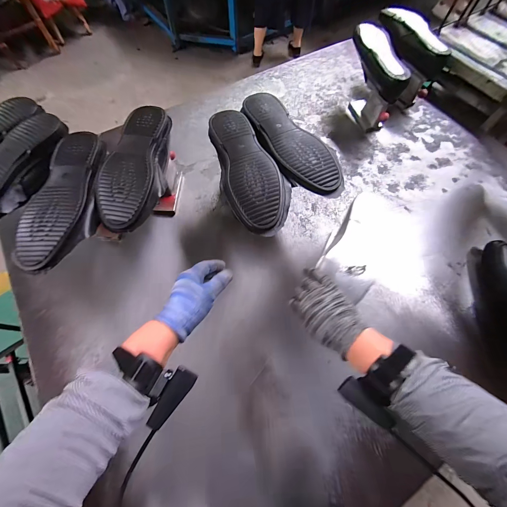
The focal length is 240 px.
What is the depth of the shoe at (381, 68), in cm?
70.6
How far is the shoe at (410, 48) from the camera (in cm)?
77.2
